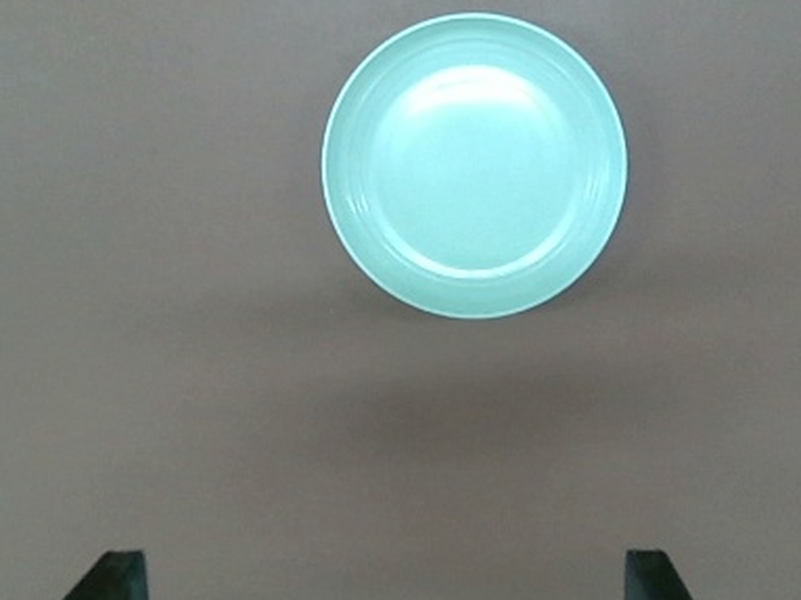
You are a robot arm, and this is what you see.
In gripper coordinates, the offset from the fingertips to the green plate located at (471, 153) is 0.031 m right, 0.101 m up and 0.390 m forward.
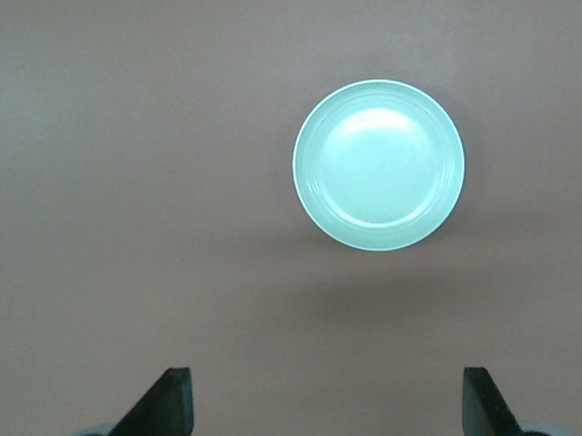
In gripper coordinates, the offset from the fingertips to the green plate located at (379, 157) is 0.036 m right, 0.083 m up and 0.394 m forward.
